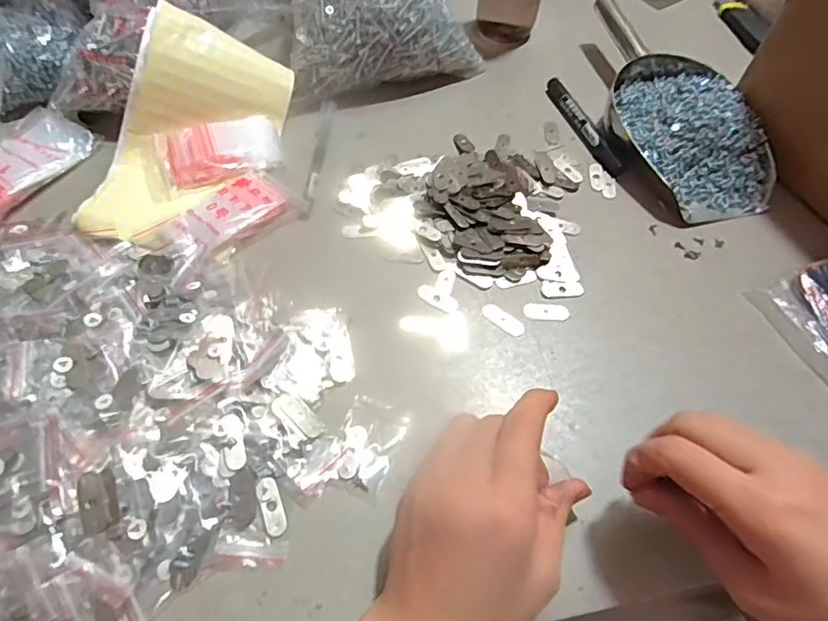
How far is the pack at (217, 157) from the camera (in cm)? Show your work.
Edge pixels: (158, 164), (280, 139)
Physical span across the line of sight ~ 10.8 cm
Span in pixels = sqrt((280 - 158)**2 + (164 - 139)**2) = 125 px
Focal length ~ 570 px
Distance from the camera = focal length * physical span / span in pixels = 570 * 10.8 / 125 = 49.2 cm
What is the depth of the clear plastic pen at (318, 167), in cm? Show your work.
Edge pixels: (330, 100), (304, 219)
Physical span across the line of sight ~ 10.9 cm
Span in pixels = sqrt((330 - 304)**2 + (219 - 100)**2) = 122 px
Distance from the camera = focal length * physical span / span in pixels = 570 * 10.9 / 122 = 50.9 cm
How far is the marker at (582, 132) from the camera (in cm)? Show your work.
Edge pixels: (549, 80), (620, 175)
Physical span across the line of sight ~ 11.6 cm
Span in pixels = sqrt((620 - 549)**2 + (175 - 80)**2) = 119 px
Distance from the camera = focal length * physical span / span in pixels = 570 * 11.6 / 119 = 55.6 cm
